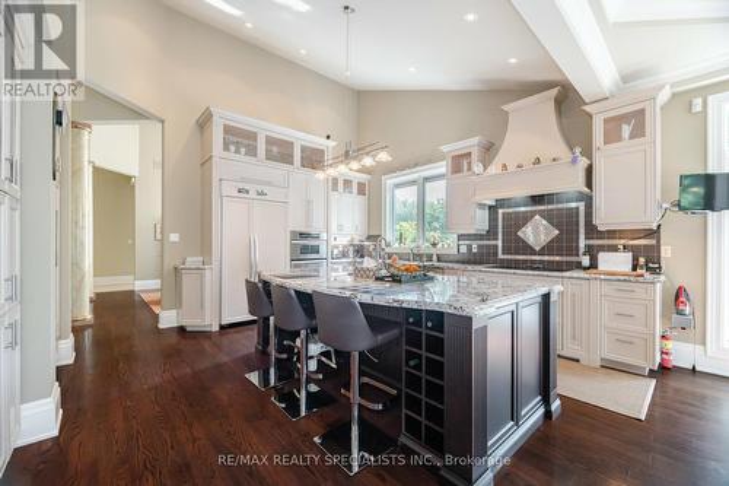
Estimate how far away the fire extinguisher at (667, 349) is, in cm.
312.1
